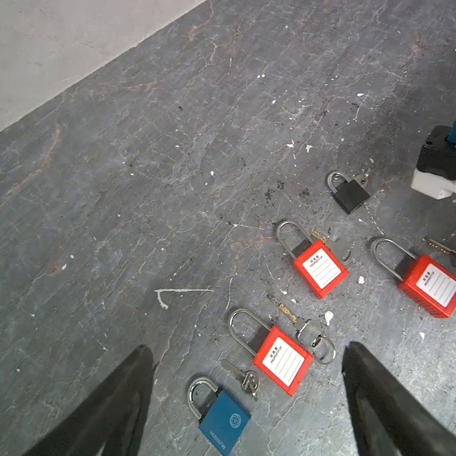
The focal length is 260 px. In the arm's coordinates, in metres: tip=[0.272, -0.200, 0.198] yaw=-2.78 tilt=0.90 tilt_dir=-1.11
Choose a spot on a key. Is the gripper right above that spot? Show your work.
Key: pixel (247, 377)
Spot straight below the gripper: (266, 348)
Error right in the picture ≈ -0.021 m
Error up in the picture ≈ -0.025 m
Picture right, in the arm's axes = (cos(yaw), sin(yaw)) = (cos(-2.78), sin(-2.78)) = (-0.935, -0.354)
Picture up, in the arm's axes = (-sin(yaw), cos(yaw)) = (0.354, -0.935)
Move = error right × picture right + error up × picture up = -0.021 × (-0.935, -0.354) + (-0.025) × (0.354, -0.935) = (0.011, 0.031) m
Target = tip + move = (0.272, -0.200) + (0.011, 0.031) = (0.283, -0.169) m
Length of the move = √(0.011² + 0.031²) = 0.033 m
Lined up (within 0.02 m)? 0.033 ≥ 0.02, so no
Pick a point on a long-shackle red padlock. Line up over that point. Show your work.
Long-shackle red padlock: pixel (318, 265)
Spot straight below the gripper: (266, 348)
Error right in the picture ≈ 0.058 m
Error up in the picture ≈ 0.073 m
Picture right, in the arm's axes = (cos(yaw), sin(yaw)) = (cos(-2.78), sin(-2.78)) = (-0.935, -0.354)
Picture up, in the arm's axes = (-sin(yaw), cos(yaw)) = (0.354, -0.935)
Move = error right × picture right + error up × picture up = 0.058 × (-0.935, -0.354) + 0.073 × (0.354, -0.935) = (-0.028, -0.089) m
Target = tip + move = (0.272, -0.200) + (-0.028, -0.089) = (0.244, -0.289) m
Length of the move = √((-0.028)² + (-0.089)²) = 0.093 m
Lined up already (within 0.02 m)? 0.093 ≥ 0.02, so no
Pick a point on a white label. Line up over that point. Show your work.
White label: pixel (437, 284)
Spot straight below the gripper: (266, 348)
Error right in the picture ≈ 0.168 m
Error up in the picture ≈ 0.052 m
Picture right, in the arm's axes = (cos(yaw), sin(yaw)) = (cos(-2.78), sin(-2.78)) = (-0.935, -0.354)
Picture up, in the arm's axes = (-sin(yaw), cos(yaw)) = (0.354, -0.935)
Move = error right × picture right + error up × picture up = 0.168 × (-0.935, -0.354) + 0.052 × (0.354, -0.935) = (-0.139, -0.108) m
Target = tip + move = (0.272, -0.200) + (-0.139, -0.108) = (0.133, -0.308) m
Length of the move = √((-0.139)² + (-0.108)²) = 0.176 m
Lined up already (within 0.02 m)? 0.176 ≥ 0.02, so no
